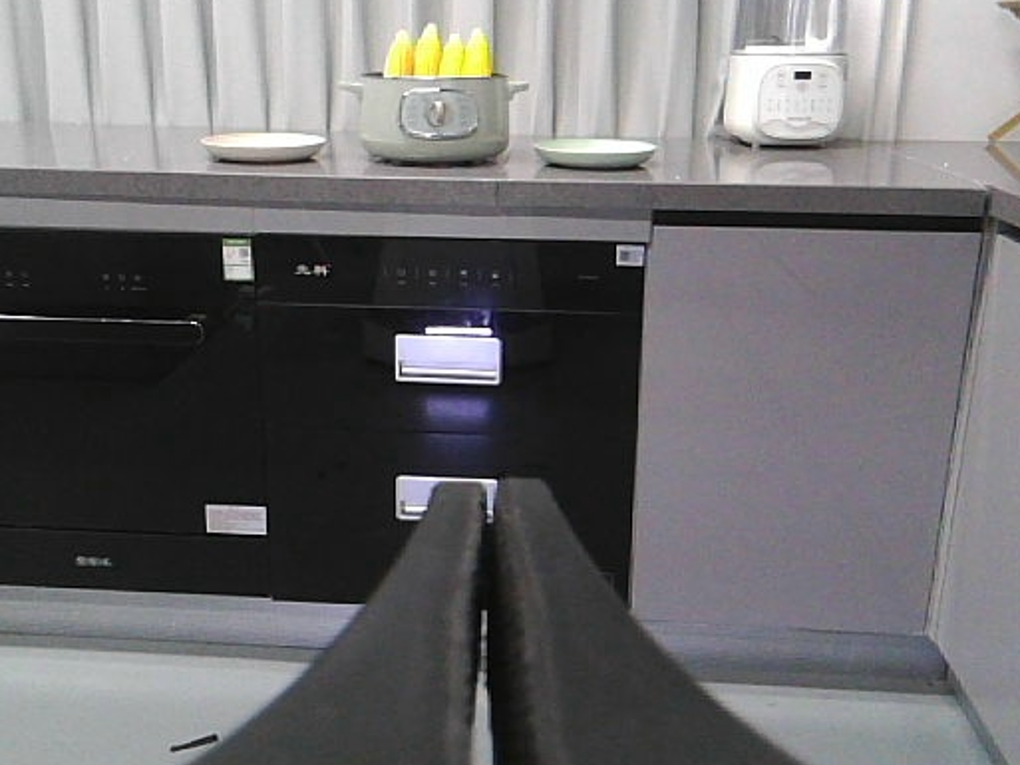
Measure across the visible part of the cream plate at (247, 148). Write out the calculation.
True size ≈ 17.7 cm
Endpoints: (205, 148), (321, 148)
Size in pixels = 321 - 205 = 116 px
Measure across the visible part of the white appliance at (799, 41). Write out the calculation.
True size ≈ 20.5 cm
Endpoints: (734, 39), (844, 43)
Size in pixels = √((844 - 734)² + (43 - 39)²) = 110 px
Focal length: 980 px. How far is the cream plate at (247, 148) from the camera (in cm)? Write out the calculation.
Distance = focal length × true size / size in pixels = 980 × 17.7 / 116 = 149.5 cm
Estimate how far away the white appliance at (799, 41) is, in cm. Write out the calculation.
Distance = focal length × true size / size in pixels = 980 × 20.5 / 110 = 182.6 cm
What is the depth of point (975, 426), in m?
1.422
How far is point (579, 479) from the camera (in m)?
1.550
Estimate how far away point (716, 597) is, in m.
1.591
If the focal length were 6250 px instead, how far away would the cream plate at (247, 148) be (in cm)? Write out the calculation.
Distance = focal length × true size / size in pixels = 6250 × 17.7 / 116 = 953.7 cm
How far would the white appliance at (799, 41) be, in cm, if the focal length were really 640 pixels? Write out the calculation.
Distance = focal length × true size / size in pixels = 640 × 20.5 / 110 = 119.3 cm
